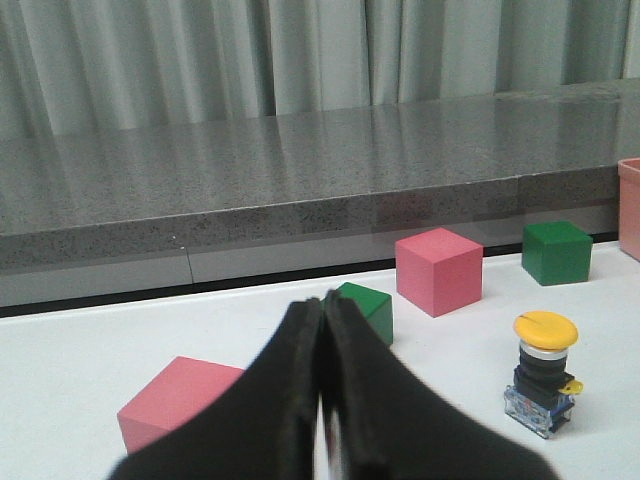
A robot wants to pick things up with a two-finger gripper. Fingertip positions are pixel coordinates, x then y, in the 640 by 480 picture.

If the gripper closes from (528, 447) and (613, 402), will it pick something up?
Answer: No

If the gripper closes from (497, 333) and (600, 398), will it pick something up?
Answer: Yes

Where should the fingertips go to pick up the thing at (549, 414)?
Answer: [[495, 354], [593, 375]]

